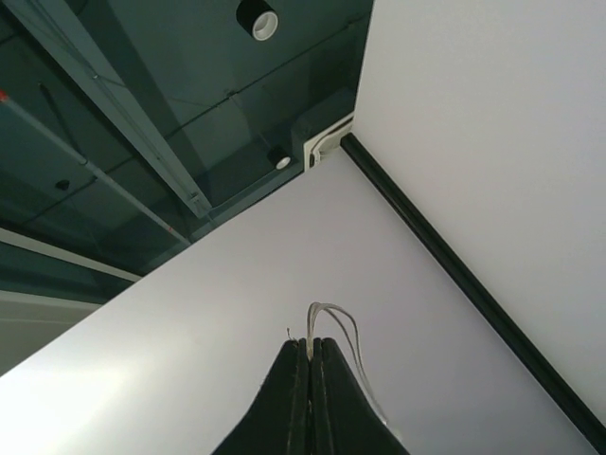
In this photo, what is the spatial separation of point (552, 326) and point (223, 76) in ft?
10.23

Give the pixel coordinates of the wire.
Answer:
(331, 313)

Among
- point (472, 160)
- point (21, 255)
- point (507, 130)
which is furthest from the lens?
point (21, 255)

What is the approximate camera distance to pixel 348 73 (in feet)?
12.71

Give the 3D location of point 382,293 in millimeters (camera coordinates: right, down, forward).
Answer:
(165, 129, 741)

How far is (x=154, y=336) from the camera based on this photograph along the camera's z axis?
0.71 metres

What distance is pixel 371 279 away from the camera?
0.75 meters

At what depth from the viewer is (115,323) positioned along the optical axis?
72.2cm

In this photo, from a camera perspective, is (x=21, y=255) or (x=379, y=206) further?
(x=21, y=255)

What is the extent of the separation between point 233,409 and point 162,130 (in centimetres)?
301.8

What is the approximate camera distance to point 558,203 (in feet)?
1.44

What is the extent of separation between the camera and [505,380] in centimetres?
69.3

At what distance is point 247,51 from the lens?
308.8 centimetres

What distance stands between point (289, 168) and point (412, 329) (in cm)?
340.2

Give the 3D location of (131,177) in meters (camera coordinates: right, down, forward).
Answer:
(-1.525, -0.462, 3.347)

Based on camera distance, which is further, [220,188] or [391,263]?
[220,188]

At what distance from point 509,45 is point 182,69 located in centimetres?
289.7

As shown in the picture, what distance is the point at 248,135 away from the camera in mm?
3963
